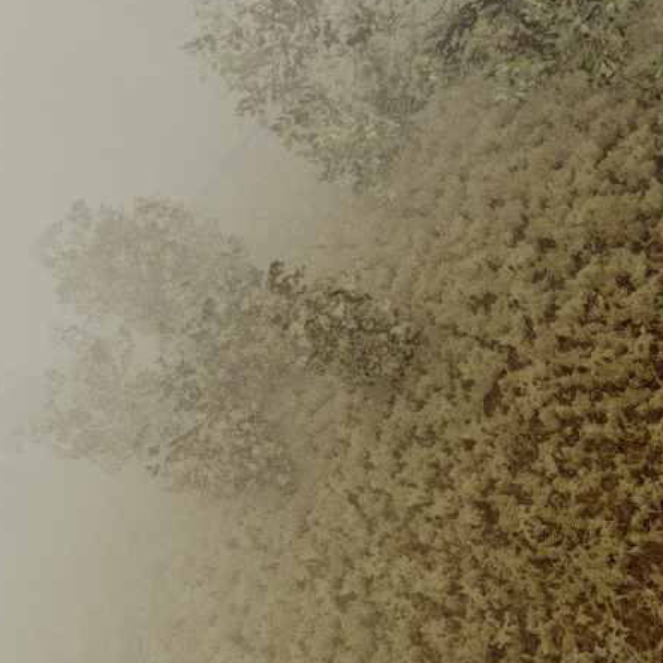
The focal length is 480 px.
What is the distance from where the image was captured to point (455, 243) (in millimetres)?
12849

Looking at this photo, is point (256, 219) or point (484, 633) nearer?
point (484, 633)

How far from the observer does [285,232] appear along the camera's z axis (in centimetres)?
2132

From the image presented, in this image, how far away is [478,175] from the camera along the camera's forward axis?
13624mm

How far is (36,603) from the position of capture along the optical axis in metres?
21.8

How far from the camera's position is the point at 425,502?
31.7 feet

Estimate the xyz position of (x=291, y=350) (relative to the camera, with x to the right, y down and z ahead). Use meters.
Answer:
(-0.88, 0.45, 10.24)

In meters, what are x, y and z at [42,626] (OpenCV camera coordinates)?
(-12.82, 13.10, 19.93)

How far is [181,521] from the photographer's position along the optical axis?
1558 cm

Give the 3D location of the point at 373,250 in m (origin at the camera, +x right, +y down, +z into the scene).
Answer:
(1.30, -2.52, 15.53)

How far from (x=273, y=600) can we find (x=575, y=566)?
6778 millimetres

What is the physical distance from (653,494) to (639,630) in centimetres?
185

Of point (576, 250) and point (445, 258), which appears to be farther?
point (445, 258)

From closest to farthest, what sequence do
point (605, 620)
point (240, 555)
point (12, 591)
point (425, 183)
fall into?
point (605, 620)
point (240, 555)
point (425, 183)
point (12, 591)

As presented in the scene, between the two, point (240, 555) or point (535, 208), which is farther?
point (240, 555)

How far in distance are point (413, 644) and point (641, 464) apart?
16.5 feet

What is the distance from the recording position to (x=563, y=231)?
1041cm

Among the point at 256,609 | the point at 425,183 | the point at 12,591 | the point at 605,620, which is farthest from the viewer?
the point at 12,591

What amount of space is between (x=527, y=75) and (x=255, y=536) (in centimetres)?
1317
